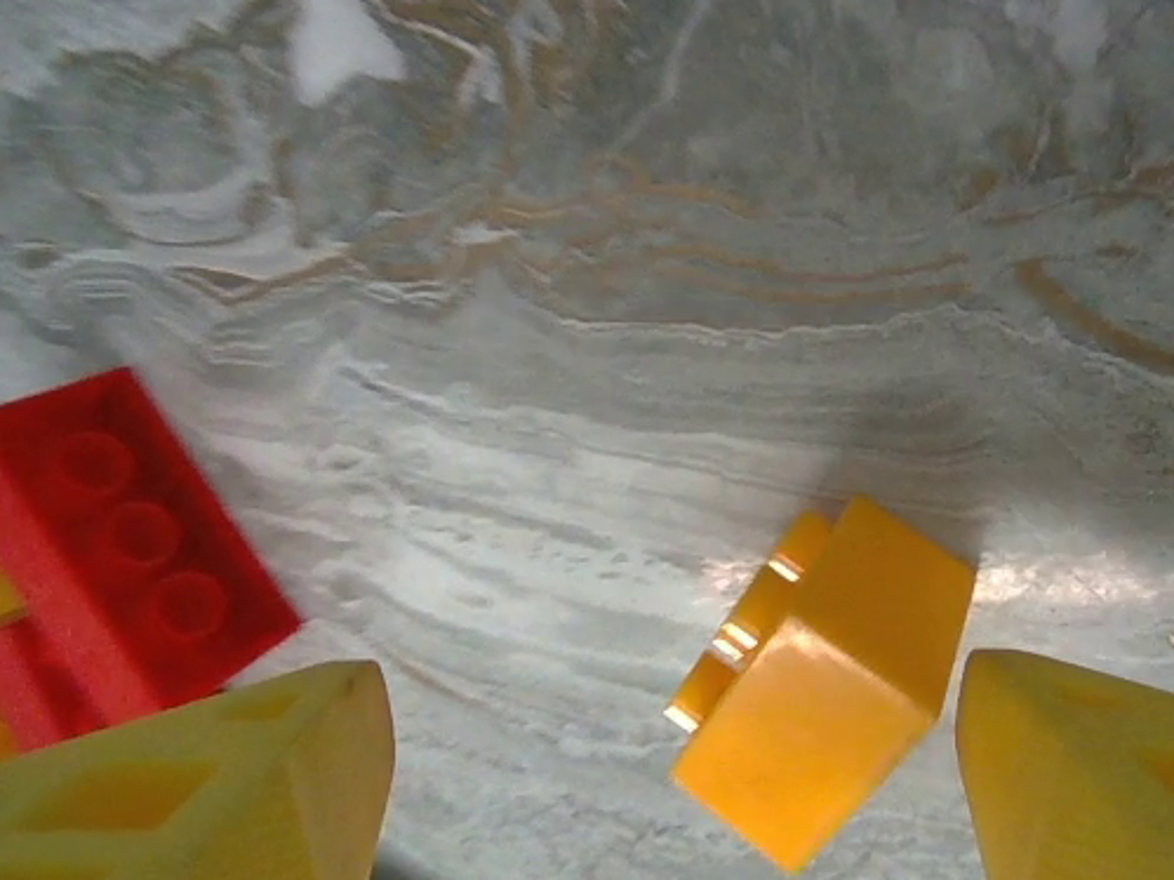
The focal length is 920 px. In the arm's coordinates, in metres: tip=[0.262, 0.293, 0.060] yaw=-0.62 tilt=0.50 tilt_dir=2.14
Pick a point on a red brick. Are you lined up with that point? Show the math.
Red brick: at (123, 542)
Going straight down, the gripper lands at: (765, 590)
Gap right in the image ≈ -0.120 m
Gap up in the image ≈ -0.016 m (as if seen from straight overhead; perspective puts the point's pixel above the landing spot)
Image right, in the arm's axes = (cos(yaw), sin(yaw)) = (cos(-0.62), sin(-0.62)) = (0.814, -0.581)
Image up, in the arm's axes = (-sin(yaw), cos(yaw)) = (0.581, 0.814)
Move = gap right * image right + gap up * image up = -0.120 * (0.814, -0.581) + (-0.016) * (0.581, 0.814) = (-0.107, 0.057) m
Goal = tip + move = (0.262, 0.293) + (-0.107, 0.057) = (0.155, 0.350) m
Length of the move = sqrt((-0.107)^2 + 0.057^2) = 0.121 m
Lined up (within 0.02 m)? 0.121 >= 0.02, so no
